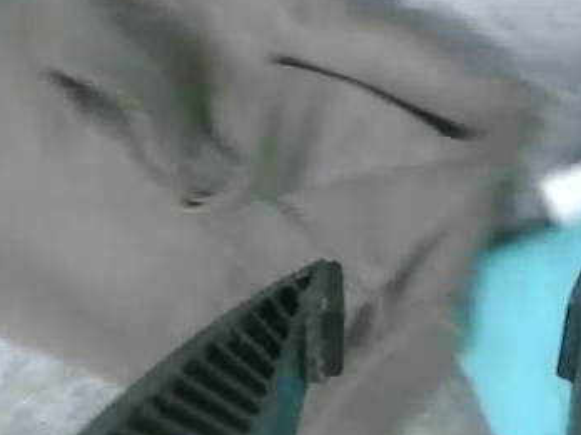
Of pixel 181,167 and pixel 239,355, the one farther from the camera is pixel 181,167.
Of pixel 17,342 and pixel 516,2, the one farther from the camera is pixel 17,342.
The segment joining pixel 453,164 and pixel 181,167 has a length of 8.0 centimetres.
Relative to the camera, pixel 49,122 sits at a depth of 22.3 centimetres.
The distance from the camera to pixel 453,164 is 22.2 centimetres.
